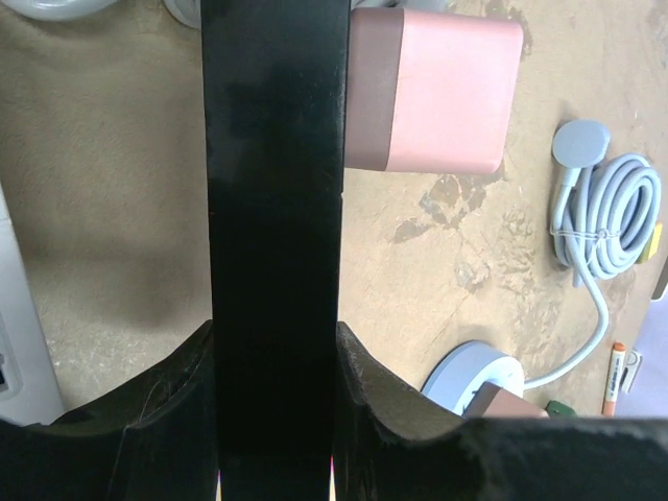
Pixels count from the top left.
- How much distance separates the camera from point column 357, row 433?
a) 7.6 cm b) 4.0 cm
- a
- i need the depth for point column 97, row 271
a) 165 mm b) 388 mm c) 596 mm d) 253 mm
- a
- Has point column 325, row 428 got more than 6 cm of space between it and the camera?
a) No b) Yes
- b
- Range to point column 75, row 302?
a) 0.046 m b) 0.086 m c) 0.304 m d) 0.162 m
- d
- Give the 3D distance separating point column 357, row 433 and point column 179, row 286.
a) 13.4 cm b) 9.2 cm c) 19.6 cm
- a
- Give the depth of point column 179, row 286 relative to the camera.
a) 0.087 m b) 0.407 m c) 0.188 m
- c
